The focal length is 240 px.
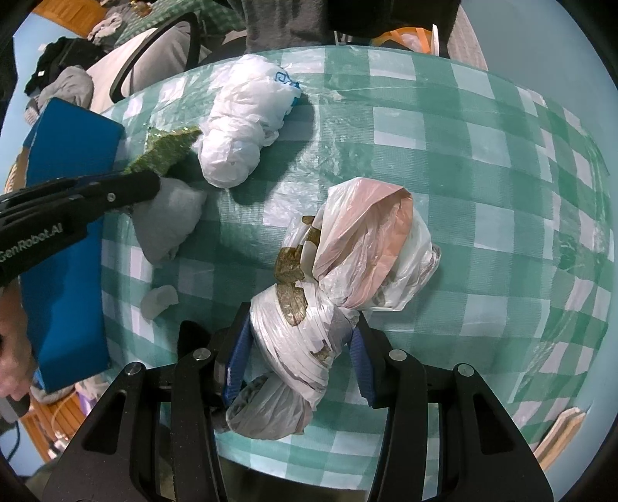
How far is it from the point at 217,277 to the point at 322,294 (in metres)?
0.10

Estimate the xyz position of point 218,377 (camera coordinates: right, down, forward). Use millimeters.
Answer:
(-27, 42, 68)

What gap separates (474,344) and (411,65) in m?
0.21

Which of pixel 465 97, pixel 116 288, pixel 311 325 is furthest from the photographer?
pixel 116 288

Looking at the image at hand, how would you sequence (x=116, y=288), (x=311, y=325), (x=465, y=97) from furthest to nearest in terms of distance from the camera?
(x=116, y=288)
(x=465, y=97)
(x=311, y=325)

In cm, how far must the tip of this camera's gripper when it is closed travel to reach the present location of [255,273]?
4.6

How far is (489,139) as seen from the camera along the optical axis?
0.12 m

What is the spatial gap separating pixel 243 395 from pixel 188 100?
23.7 cm

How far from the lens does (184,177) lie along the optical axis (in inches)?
6.80

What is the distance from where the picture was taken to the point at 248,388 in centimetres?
9.8

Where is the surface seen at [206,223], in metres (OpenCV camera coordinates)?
(-0.069, -0.020, 0.167)

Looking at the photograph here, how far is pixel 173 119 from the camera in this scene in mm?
178

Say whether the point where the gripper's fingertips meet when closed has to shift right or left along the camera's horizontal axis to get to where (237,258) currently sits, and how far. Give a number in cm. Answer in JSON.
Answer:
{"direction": "left", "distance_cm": 4.3}

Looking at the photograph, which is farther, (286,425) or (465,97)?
(465,97)

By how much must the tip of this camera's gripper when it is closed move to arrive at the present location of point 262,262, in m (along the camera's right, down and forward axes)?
(-0.025, -0.029, 0.027)

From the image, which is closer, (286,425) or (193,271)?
(286,425)

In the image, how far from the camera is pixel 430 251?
0.10 metres

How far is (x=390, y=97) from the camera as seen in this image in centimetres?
13.4

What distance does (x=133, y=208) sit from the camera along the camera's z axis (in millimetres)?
128

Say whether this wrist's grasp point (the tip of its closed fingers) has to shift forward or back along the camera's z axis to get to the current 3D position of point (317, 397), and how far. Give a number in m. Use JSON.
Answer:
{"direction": "back", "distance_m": 0.034}

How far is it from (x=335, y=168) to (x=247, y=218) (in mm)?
67

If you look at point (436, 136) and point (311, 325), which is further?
point (436, 136)

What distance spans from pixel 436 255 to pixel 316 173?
0.288 feet

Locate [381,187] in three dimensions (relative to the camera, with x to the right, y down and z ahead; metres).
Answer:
(0.033, -0.026, 0.091)

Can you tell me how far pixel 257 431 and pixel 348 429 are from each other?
0.09 metres

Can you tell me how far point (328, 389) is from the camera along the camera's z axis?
146mm

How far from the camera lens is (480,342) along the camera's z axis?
0.393 feet
